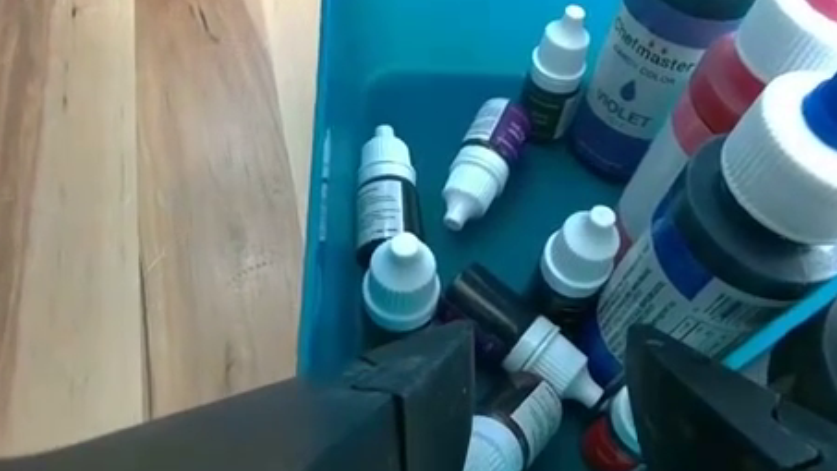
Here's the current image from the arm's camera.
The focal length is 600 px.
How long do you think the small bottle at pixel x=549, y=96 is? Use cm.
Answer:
My estimate is 4.5 centimeters.
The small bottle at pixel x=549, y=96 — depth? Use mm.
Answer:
The depth is 194 millimeters.
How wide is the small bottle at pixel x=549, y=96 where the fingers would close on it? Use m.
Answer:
About 0.016 meters, judging by the image.
